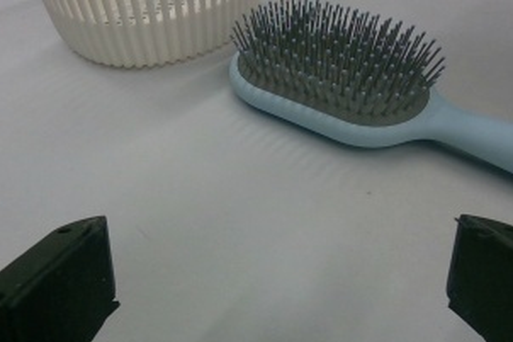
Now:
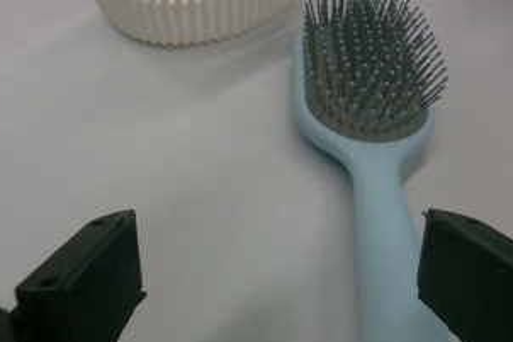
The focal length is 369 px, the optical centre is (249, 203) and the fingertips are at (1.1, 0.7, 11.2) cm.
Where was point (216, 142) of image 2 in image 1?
[187, 159]
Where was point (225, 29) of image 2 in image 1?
[188, 48]
